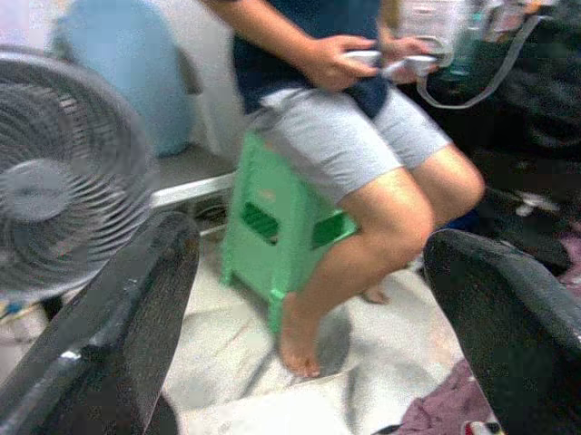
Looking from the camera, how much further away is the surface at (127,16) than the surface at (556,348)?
Approximately 36.8 inches.
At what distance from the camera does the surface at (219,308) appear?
Approximately 43.9 inches.
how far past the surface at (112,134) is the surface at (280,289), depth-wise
Approximately 22.4 inches.
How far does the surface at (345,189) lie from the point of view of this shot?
Approximately 27.7 inches.
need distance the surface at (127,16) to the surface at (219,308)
Approximately 33.7 inches.
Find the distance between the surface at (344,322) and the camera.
Approximately 44.9 inches.
